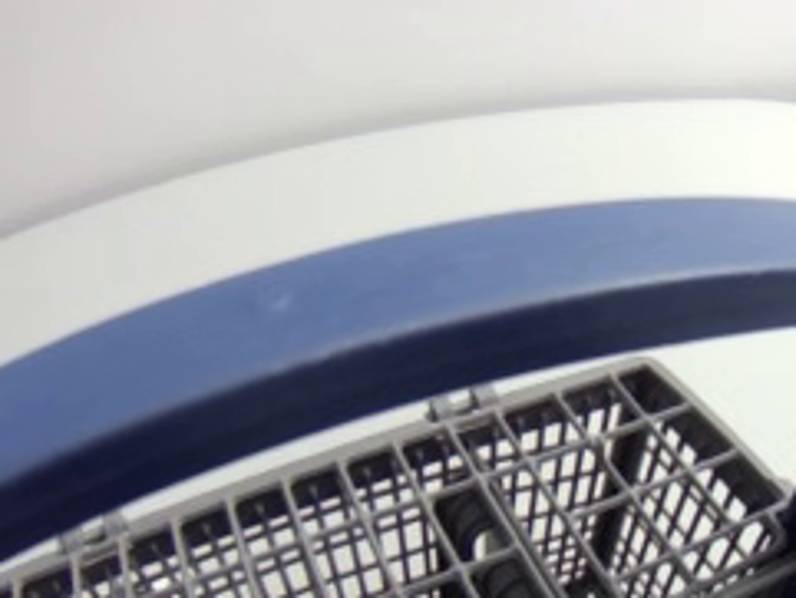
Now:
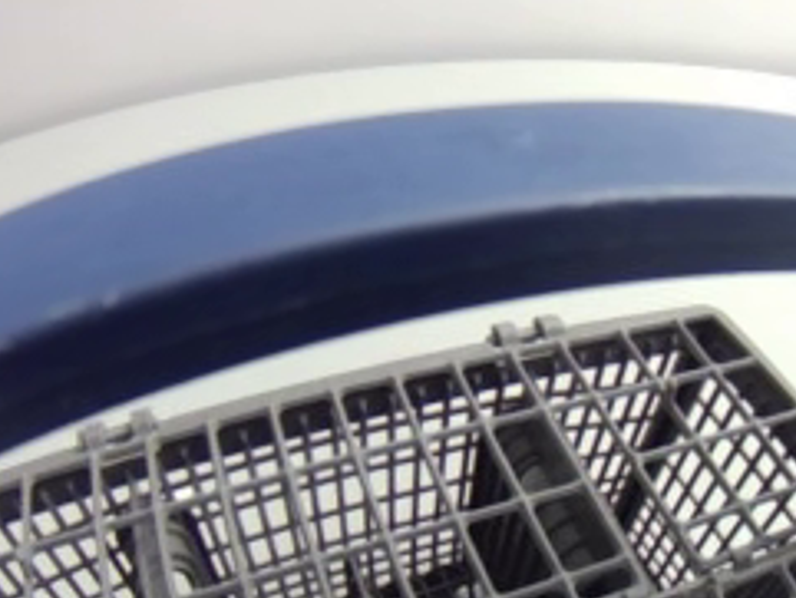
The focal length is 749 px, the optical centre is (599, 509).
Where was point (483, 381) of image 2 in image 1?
[426, 456]
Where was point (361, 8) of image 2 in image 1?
[320, 82]
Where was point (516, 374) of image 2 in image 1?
[454, 447]
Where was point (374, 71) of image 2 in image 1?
[340, 143]
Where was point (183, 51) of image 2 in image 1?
[152, 141]
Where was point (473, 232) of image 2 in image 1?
[237, 398]
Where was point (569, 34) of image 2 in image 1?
[528, 85]
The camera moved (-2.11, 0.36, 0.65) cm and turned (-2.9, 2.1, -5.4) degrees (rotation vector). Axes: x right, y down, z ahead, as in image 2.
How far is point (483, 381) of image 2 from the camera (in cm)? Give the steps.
In image 1: (426, 456)
Lens distortion: small
Without the rotation = (426, 456) rotated by (2.9, -2.1, 5.4) degrees = (403, 399)
Shift in x = 403 - 483 = -80 px
Pixels from centre = 403 - 599 = -196 px
Depth = (focal length * move right - pixels from centre * move ahead) / shift = (749 * (-2.11) - (-196) * 0.65) / (-80) = (-1580.39 - (-127.4)) / (-80) = -1452.99 / (-80) = 18.2 cm
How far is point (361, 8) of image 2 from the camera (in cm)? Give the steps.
In image 1: (320, 82)
Lens distortion: too large to triangulate
Depth: about 45.5 cm
